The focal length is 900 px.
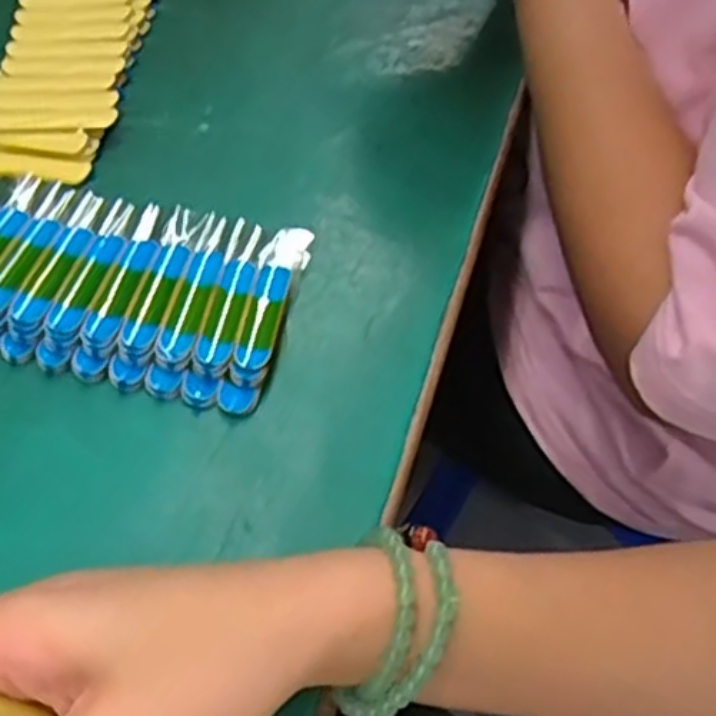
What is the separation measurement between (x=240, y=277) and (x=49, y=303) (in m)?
0.081

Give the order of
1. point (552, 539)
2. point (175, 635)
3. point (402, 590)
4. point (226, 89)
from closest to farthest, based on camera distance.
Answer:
point (175, 635)
point (402, 590)
point (226, 89)
point (552, 539)

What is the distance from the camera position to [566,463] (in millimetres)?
621

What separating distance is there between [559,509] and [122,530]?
0.445 m

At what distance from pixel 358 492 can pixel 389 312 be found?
93 mm

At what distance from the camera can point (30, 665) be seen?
0.230m

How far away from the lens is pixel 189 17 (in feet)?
1.731

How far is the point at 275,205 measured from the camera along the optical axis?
1.408 feet

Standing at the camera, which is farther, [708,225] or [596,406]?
[596,406]

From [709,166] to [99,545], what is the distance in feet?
0.950

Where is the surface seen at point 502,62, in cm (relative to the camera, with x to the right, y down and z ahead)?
(8.4, -17.3, 53.5)

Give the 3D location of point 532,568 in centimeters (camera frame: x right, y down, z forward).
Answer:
(5.6, 6.8, 29.3)

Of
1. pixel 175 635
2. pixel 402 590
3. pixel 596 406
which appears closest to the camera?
pixel 175 635

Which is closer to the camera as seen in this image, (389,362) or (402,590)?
(402,590)

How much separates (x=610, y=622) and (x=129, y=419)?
194mm

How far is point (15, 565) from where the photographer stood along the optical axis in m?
0.315

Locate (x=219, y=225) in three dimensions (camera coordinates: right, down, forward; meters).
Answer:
(-0.064, -0.062, 0.418)

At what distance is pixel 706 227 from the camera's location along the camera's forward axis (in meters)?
0.382

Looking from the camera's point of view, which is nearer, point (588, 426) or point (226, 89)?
point (226, 89)

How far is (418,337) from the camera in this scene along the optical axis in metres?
0.401

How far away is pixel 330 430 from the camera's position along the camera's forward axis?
36.6cm

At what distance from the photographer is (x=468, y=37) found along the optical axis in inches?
21.08

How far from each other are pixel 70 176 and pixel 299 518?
0.209 meters
